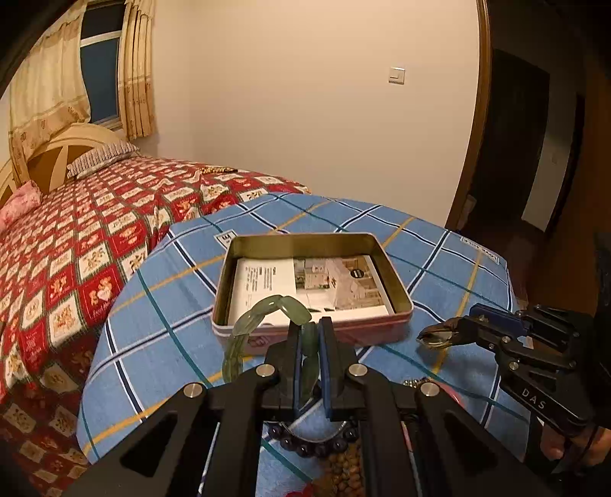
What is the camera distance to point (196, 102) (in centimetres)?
169.9

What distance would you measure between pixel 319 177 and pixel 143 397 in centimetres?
154.4

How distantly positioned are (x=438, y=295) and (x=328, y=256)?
0.171m

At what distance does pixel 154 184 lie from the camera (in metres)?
0.667

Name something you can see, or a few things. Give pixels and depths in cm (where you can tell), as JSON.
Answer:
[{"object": "green jade bracelet", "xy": [260, 315]}, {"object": "open pink tin box", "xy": [366, 331], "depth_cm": 21.8}, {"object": "red patterned cover", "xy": [76, 249]}]

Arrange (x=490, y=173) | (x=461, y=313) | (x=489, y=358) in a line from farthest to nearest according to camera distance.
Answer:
(x=490, y=173)
(x=461, y=313)
(x=489, y=358)

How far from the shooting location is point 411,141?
106.3 cm

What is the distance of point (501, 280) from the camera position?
1.002ft

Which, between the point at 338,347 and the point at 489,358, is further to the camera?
the point at 489,358

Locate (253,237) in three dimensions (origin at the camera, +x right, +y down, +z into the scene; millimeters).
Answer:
(-74, -35, 312)

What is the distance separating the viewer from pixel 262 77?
127.2 cm

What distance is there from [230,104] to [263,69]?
0.453 m

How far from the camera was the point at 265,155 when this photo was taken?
5.398 ft

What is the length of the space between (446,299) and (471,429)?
281 millimetres

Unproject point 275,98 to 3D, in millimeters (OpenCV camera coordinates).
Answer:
(-220, -1143, 1324)

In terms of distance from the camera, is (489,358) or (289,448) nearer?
(289,448)

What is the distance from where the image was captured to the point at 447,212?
1157 millimetres

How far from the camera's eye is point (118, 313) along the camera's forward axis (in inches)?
9.09
